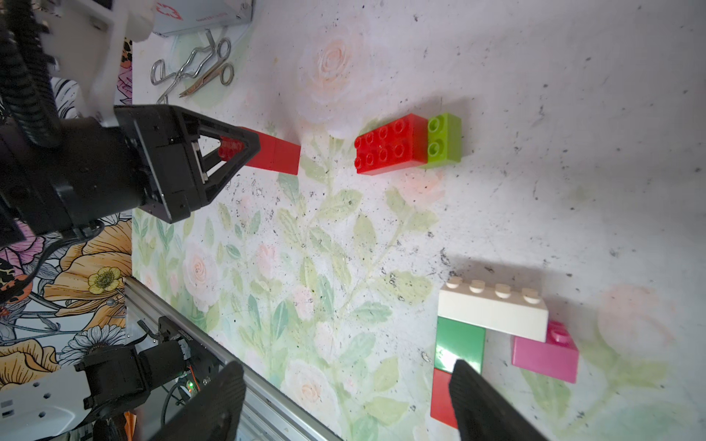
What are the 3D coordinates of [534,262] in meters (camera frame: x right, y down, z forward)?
(0.134, 0.022, 0.176)

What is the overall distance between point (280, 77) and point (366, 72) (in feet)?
0.395

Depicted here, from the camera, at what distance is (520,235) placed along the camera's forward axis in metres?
0.180

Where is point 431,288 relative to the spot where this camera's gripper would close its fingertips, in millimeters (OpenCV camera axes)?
(74, -3, 121)

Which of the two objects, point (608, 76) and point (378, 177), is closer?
point (608, 76)

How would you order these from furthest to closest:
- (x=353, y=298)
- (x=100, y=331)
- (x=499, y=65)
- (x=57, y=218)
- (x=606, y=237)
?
(x=100, y=331) > (x=353, y=298) > (x=499, y=65) > (x=606, y=237) > (x=57, y=218)

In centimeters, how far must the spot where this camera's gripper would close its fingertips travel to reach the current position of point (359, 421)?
22.2

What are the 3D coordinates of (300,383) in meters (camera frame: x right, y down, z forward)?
(-0.058, 0.178, 0.309)

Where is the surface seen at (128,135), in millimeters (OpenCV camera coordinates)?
(-131, -53, 149)

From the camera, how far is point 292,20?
0.284 metres

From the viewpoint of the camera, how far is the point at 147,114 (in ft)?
0.475

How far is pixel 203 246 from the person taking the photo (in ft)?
1.351

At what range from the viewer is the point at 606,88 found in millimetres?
152

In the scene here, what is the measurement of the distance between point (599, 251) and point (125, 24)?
12.58 inches

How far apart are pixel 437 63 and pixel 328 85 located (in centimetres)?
11.2

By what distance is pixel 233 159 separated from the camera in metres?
0.215

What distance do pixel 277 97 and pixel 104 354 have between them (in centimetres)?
41.1

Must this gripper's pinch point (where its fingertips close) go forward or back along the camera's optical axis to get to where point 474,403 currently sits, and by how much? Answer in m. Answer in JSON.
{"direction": "back", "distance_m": 0.019}

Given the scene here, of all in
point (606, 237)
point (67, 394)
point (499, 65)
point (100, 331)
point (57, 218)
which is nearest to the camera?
point (57, 218)

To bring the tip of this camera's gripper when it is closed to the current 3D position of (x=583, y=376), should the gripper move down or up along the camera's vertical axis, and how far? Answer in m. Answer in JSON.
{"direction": "down", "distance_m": 0.041}

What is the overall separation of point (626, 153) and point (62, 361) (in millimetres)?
974

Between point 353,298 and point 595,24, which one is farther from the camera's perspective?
point 353,298

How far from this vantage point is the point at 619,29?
0.486 ft

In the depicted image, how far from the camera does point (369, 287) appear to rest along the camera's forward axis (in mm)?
249

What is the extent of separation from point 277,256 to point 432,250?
0.637 feet

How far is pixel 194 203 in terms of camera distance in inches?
6.79
